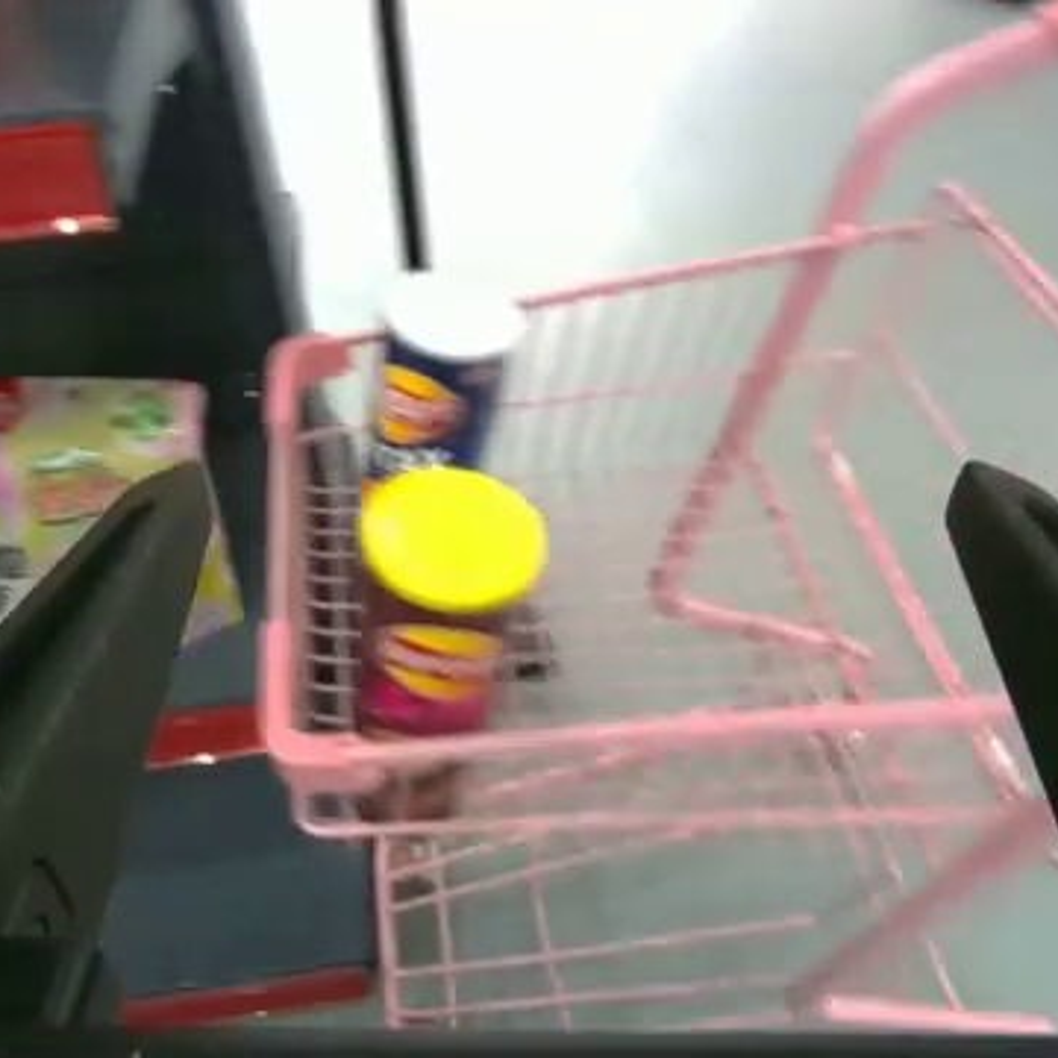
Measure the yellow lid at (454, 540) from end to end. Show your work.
True size ≈ 6.8 cm
Endpoints: (362, 540), (545, 540)
Size in pixels = 545 - 362 = 183 px
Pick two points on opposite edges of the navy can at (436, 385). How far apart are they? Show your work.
True size ≈ 6.1 cm
Endpoints: (379, 379), (499, 393)
Size in pixels = sqrt((499 - 379)^2 + (393 - 379)^2) = 121 px
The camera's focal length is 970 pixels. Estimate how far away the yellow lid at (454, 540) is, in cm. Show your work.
Distance from the camera = focal length * true size / size in pixels = 970 * 6.8 / 183 = 36.0 cm
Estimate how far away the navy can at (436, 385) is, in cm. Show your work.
Distance from the camera = focal length * true size / size in pixels = 970 * 6.1 / 121 = 48.9 cm
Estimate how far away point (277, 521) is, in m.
0.504
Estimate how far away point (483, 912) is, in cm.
106.0
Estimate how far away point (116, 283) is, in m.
0.751
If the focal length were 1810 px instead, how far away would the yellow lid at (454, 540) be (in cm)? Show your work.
Distance from the camera = focal length * true size / size in pixels = 1810 * 6.8 / 183 = 67.3 cm
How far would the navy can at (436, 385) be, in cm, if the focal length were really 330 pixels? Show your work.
Distance from the camera = focal length * true size / size in pixels = 330 * 6.1 / 121 = 16.6 cm
